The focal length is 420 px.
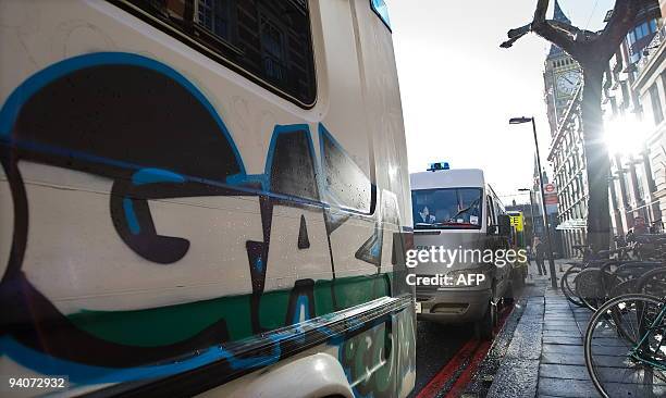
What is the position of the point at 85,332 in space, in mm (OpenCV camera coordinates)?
(-515, 277, 879)

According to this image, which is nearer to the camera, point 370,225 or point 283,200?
point 283,200

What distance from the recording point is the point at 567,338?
20.5 feet

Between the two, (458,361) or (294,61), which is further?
(458,361)

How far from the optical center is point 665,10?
20562 mm

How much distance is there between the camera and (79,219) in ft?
2.93

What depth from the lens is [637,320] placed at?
3.68 meters

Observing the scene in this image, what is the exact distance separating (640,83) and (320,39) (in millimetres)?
28471

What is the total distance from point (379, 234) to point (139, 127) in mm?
1576

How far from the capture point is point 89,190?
3.00 feet

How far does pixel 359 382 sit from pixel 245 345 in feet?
2.74

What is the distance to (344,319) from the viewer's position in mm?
1833

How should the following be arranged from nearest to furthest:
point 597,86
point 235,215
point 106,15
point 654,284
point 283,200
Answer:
point 106,15 → point 235,215 → point 283,200 → point 654,284 → point 597,86

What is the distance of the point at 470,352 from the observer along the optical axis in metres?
6.12

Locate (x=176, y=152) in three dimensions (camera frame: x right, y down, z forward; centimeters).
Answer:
(-42, -12, 114)

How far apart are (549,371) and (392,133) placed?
12.1ft

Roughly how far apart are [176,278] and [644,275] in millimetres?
5490

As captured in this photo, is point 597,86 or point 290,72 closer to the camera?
point 290,72

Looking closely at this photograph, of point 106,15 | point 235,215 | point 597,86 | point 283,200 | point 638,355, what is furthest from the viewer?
point 597,86

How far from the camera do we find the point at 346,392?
1.66 metres

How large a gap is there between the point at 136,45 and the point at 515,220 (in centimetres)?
1866

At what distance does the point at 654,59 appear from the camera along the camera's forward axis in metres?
21.1

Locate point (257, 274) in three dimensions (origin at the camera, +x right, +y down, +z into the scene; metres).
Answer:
(-0.25, 0.25, 1.37)
